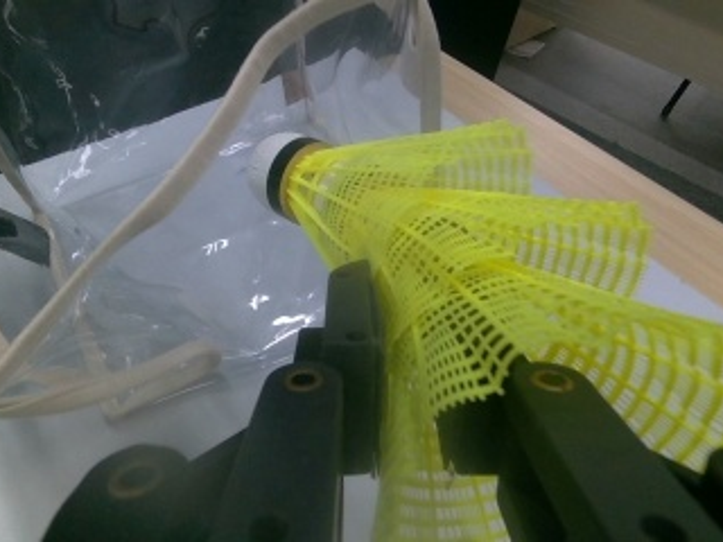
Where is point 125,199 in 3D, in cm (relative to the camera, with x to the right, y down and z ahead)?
(-19.0, -5.7, 39.1)

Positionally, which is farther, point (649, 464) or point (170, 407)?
point (170, 407)

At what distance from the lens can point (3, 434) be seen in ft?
0.89

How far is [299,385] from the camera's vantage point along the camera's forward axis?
0.241 feet

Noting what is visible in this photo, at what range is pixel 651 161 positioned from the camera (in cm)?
148.4

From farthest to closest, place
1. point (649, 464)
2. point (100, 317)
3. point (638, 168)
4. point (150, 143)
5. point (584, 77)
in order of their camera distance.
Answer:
point (584, 77) > point (638, 168) > point (150, 143) > point (100, 317) > point (649, 464)

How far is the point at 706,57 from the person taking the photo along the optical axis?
1.26 meters

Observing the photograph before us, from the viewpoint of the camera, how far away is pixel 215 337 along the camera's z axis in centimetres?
30.8

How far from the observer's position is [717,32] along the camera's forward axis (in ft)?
3.96

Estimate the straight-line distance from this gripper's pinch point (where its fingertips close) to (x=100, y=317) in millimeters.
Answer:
272

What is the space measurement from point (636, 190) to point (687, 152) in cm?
135.2

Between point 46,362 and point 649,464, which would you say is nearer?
point 649,464

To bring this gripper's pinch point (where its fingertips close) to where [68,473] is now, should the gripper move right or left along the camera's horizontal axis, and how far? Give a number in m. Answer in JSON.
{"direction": "left", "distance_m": 0.164}

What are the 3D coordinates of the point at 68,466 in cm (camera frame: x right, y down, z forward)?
(-15.8, 10.6, 26.1)

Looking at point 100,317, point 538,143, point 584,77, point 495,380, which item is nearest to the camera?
point 495,380

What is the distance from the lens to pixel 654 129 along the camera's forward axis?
1.58 metres

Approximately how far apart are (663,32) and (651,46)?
4.6 centimetres

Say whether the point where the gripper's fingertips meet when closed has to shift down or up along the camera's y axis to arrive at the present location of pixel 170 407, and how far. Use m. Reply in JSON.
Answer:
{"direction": "down", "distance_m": 0.071}

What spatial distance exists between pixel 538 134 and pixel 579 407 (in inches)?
18.14

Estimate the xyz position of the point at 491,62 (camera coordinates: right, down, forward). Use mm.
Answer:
(353, -569, 1337)

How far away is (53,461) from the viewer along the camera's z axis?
0.26 m

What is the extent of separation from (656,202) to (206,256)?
371 mm

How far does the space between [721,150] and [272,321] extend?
170.9 cm

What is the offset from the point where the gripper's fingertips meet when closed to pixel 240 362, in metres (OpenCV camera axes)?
(-0.081, 0.048, 0.187)

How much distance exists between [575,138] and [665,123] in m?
1.41

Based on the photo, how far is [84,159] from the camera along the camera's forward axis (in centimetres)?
42.2

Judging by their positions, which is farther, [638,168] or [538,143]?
[638,168]
